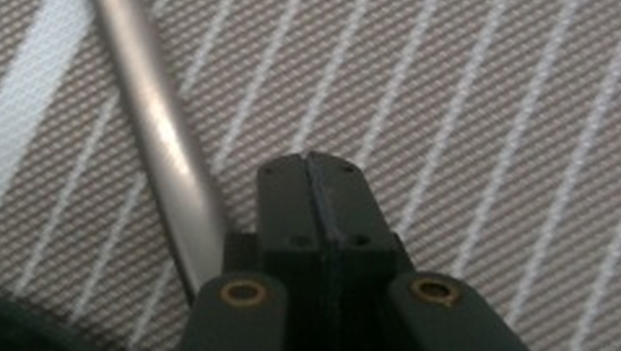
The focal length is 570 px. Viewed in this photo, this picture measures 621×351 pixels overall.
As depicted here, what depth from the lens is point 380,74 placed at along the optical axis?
0.382 ft

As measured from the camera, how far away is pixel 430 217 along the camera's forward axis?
0.377ft

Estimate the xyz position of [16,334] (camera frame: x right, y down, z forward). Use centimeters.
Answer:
(-4.6, 2.5, 8.5)

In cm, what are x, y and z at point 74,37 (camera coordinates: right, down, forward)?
(-5.0, -2.9, 11.4)

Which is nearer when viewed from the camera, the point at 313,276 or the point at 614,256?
the point at 313,276

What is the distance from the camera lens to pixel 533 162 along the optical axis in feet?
0.38

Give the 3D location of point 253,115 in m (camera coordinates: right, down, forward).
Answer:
(-0.012, -0.012, 0.114)

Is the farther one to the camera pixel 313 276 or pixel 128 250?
pixel 128 250

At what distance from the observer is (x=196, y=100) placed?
11.4 cm

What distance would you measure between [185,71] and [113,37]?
0.65 inches

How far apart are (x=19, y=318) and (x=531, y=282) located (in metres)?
0.09

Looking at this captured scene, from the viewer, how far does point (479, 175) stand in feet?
0.38

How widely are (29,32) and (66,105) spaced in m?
0.02

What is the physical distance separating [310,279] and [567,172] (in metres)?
0.07

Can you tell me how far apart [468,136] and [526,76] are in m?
0.02

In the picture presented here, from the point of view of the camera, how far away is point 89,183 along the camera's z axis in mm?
111

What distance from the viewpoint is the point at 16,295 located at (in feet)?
0.35

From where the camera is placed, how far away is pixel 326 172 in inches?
3.80

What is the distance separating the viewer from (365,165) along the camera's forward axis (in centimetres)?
11.5

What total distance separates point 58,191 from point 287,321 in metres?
0.07
